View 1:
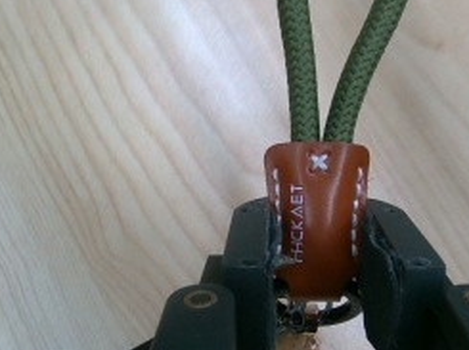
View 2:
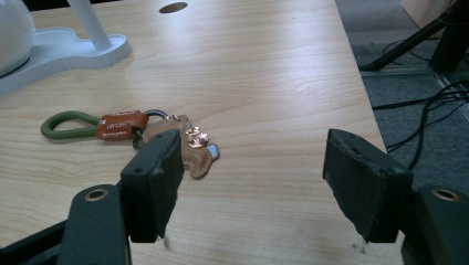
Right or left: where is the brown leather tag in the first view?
right
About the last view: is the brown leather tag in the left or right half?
left
